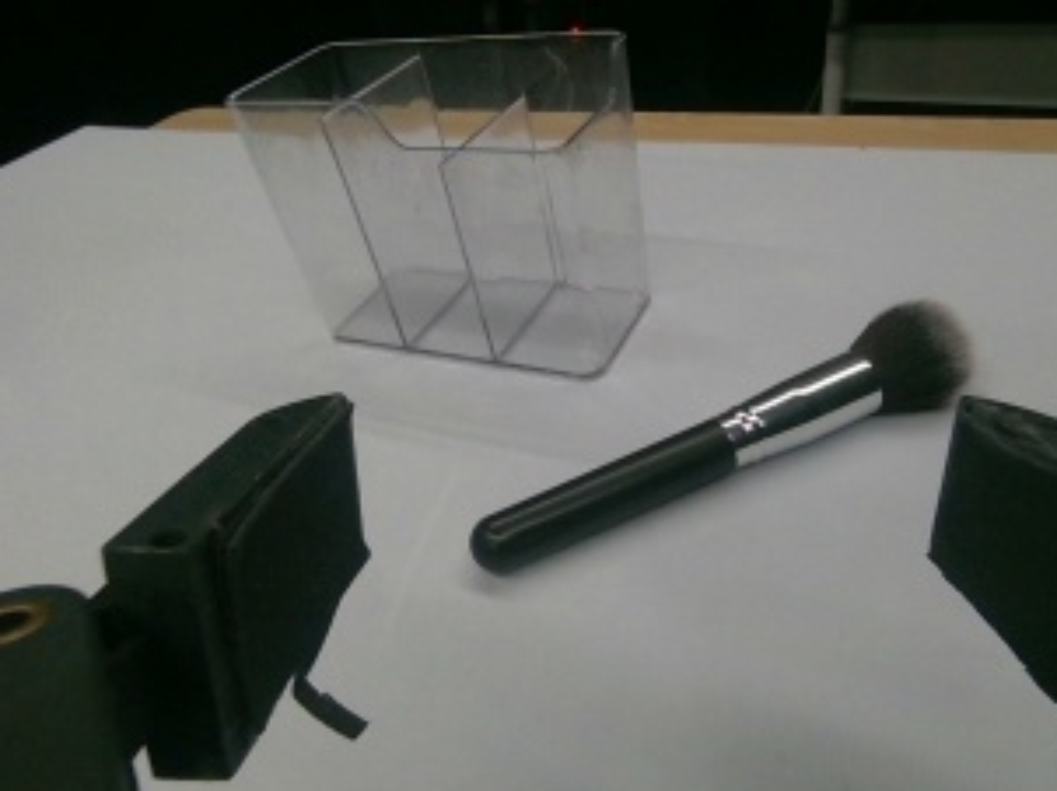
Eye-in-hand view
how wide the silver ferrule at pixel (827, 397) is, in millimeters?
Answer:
19 mm wide.
